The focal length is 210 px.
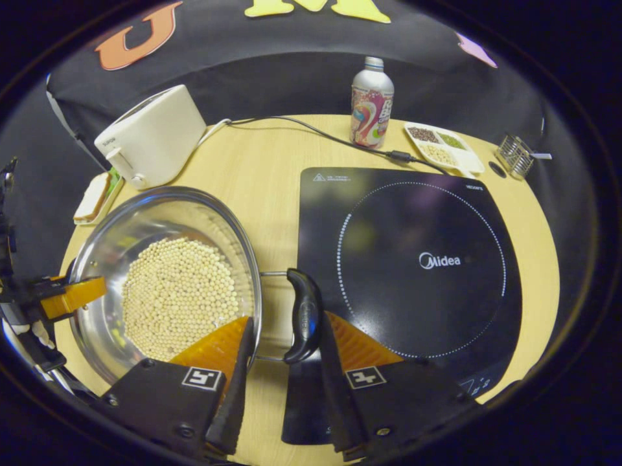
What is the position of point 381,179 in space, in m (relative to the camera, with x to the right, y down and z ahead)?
(0.087, -0.073, 0.237)

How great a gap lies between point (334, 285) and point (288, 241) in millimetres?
95

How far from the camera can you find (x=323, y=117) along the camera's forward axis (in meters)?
0.414

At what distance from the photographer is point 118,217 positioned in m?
0.175

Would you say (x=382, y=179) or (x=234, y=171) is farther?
(x=234, y=171)

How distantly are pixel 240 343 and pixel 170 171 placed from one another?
0.347 metres

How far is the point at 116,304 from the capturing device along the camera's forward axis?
16.7 centimetres

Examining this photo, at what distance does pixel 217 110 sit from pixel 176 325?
0.608 meters

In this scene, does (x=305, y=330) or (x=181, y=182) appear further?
(x=181, y=182)

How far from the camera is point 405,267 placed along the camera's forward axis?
0.587 feet

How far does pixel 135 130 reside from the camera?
0.620ft

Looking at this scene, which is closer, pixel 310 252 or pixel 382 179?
pixel 310 252

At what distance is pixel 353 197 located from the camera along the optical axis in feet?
0.741

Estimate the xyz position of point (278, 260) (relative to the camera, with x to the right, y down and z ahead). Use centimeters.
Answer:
(-3.6, 3.6, 23.6)

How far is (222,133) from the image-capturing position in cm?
40.2

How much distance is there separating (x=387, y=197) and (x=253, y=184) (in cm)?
19.4

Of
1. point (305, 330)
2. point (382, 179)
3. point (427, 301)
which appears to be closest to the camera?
point (305, 330)

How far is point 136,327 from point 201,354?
0.582 feet

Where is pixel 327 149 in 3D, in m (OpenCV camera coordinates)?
(0.033, -0.166, 0.345)

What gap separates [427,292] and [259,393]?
0.661ft

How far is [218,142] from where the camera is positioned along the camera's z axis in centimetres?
38.3

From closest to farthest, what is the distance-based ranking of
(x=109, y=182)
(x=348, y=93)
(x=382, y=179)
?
1. (x=382, y=179)
2. (x=109, y=182)
3. (x=348, y=93)

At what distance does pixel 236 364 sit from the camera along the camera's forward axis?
78mm
